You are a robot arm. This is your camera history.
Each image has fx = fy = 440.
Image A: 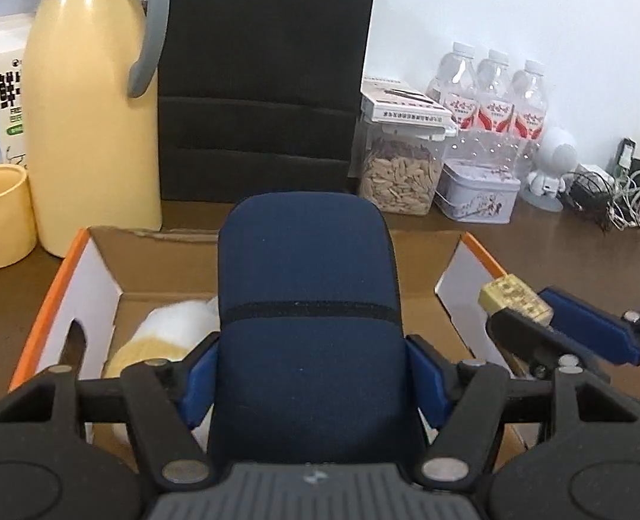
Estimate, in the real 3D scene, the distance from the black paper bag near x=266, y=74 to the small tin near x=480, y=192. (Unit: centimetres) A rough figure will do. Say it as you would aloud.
Thirty-one centimetres
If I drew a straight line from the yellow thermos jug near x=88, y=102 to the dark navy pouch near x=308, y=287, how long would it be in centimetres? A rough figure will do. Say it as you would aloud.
Twenty-nine centimetres
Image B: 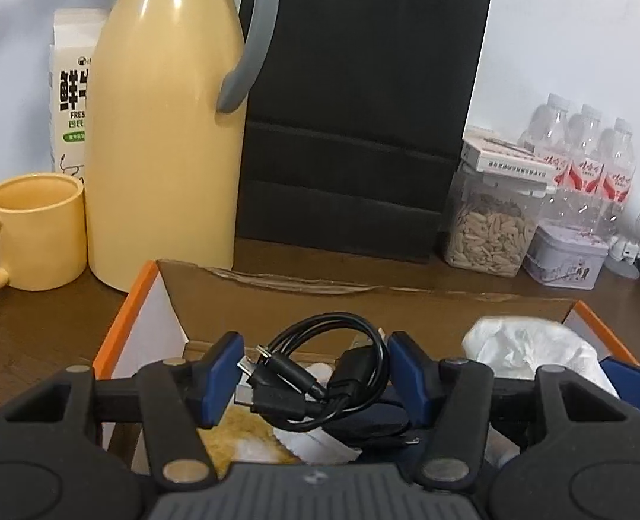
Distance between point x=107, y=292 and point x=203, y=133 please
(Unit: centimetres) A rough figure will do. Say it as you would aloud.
Sixteen centimetres
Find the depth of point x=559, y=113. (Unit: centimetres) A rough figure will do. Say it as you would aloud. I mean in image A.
Sixty-five centimetres
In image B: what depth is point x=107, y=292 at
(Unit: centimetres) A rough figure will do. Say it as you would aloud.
Thirty-five centimetres
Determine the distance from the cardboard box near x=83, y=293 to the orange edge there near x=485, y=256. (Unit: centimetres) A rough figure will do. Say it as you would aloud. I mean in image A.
Thirty-two centimetres
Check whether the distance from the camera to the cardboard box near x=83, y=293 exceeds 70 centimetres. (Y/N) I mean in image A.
N
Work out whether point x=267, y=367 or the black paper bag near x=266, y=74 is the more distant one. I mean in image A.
The black paper bag near x=266, y=74
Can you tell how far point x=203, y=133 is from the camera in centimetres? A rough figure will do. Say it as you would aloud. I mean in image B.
Thirty-one centimetres
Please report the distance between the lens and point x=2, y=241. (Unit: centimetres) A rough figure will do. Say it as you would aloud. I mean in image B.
Thirty centimetres
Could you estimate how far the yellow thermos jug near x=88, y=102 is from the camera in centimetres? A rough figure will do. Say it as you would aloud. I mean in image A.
Thirty-two centimetres
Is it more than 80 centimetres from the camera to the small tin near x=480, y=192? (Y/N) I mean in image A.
N
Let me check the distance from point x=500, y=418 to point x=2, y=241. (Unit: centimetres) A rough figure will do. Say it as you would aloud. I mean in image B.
Thirty-seven centimetres
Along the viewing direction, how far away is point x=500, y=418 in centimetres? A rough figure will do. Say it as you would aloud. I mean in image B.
Ten centimetres
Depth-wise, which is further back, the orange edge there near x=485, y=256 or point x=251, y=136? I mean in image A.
Point x=251, y=136
